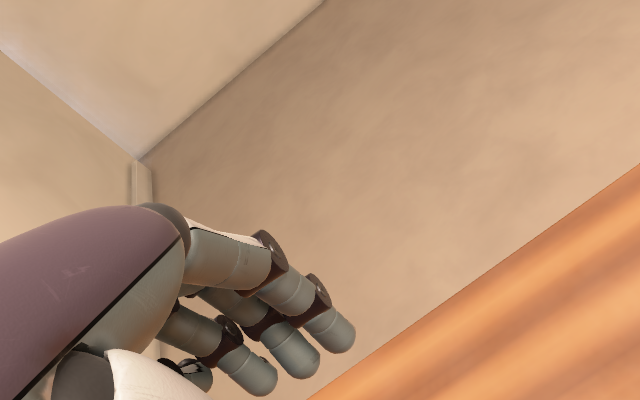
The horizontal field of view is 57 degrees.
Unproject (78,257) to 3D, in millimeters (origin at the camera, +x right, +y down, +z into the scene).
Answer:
(-38, 9, 94)

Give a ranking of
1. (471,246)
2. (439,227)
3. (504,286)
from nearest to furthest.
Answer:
1. (504,286)
2. (471,246)
3. (439,227)

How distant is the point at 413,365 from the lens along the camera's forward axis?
1.036ft

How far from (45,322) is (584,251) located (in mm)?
274

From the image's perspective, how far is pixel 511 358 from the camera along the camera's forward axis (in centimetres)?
28.5

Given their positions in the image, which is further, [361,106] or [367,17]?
[367,17]

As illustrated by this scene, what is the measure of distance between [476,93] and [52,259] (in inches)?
65.48

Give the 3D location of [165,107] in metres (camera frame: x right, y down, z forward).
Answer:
(-0.713, -0.427, 2.741)

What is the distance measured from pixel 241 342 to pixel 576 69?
4.849 ft

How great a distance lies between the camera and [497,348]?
29.3 cm

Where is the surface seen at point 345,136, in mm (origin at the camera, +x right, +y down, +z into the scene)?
(82, -205, 1916)

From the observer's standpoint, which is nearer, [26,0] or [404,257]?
[404,257]

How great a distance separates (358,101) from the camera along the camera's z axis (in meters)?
1.993

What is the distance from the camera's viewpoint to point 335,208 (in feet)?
5.666

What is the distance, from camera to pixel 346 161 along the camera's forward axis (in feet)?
6.010

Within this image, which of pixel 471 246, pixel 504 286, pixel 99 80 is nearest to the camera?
pixel 504 286

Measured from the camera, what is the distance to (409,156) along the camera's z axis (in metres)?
1.666

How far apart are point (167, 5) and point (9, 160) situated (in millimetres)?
984

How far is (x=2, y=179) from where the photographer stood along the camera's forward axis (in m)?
1.790

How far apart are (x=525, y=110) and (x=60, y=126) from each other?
68.34 inches

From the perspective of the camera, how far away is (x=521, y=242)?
4.183 ft

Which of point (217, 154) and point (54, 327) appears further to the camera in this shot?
point (217, 154)

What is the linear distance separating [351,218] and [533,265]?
1350 millimetres
